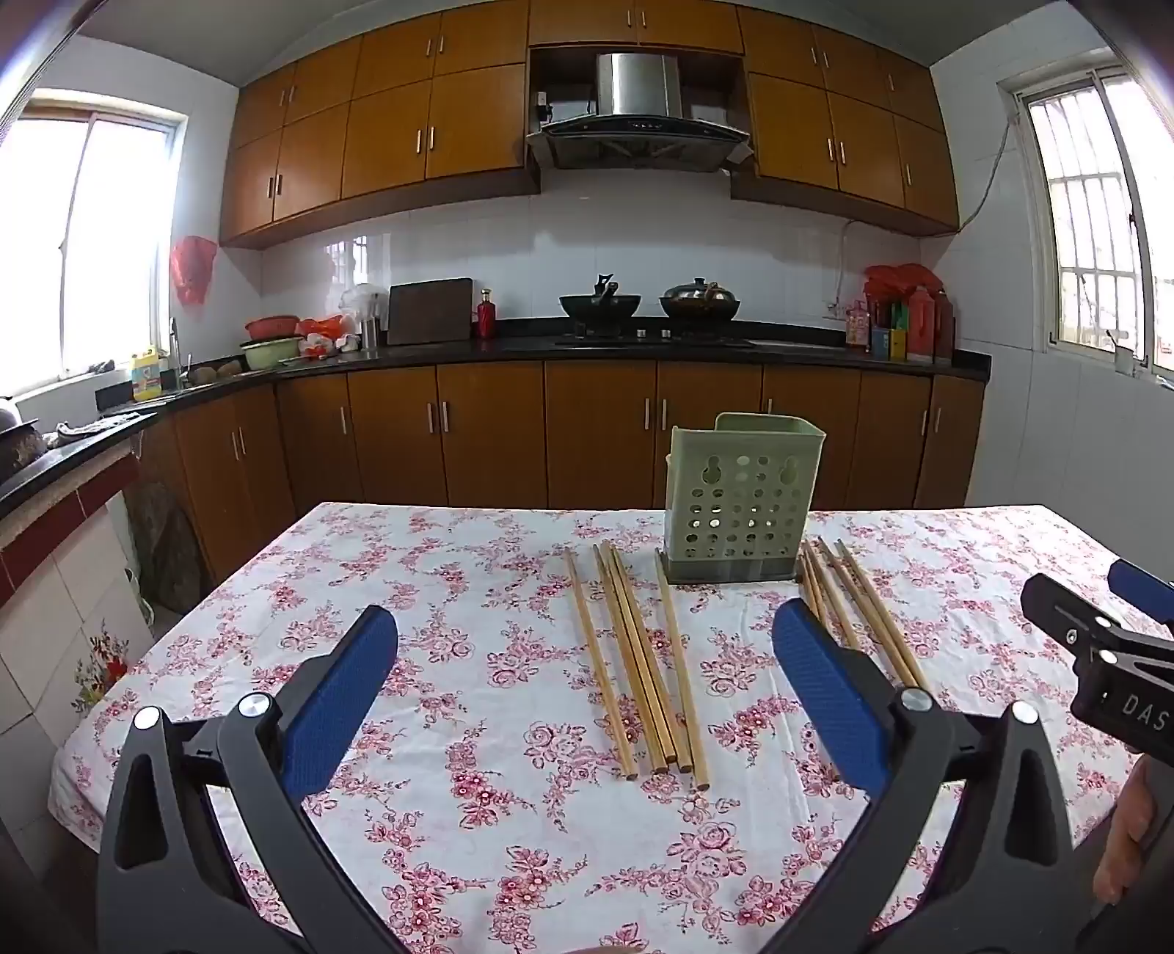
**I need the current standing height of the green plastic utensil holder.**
I'd say 13.8 centimeters.

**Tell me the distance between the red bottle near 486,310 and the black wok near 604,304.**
Looks like 61.7 centimeters.

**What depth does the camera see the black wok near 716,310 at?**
155.6 centimeters.

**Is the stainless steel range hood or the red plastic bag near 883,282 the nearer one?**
The stainless steel range hood is closer.

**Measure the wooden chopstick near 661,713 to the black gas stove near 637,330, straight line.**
It comes to 163.6 centimeters.

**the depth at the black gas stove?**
Looks like 170.7 centimeters.

